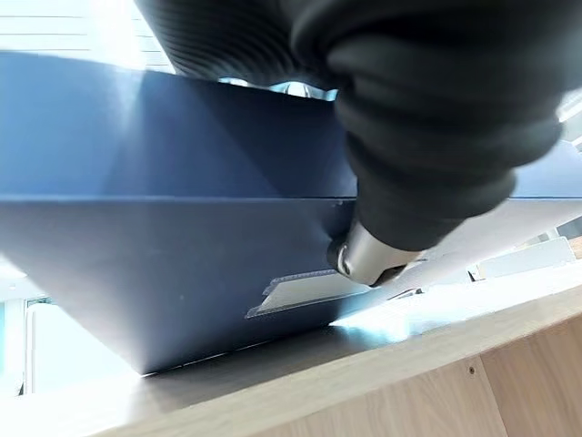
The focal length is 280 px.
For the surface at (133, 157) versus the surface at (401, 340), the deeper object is the surface at (401, 340).
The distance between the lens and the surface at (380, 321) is 9.1 inches.
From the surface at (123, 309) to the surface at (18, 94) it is 3.1 inches.
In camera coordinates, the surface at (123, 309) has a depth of 4.5 inches.
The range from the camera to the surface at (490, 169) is 2.5 inches.
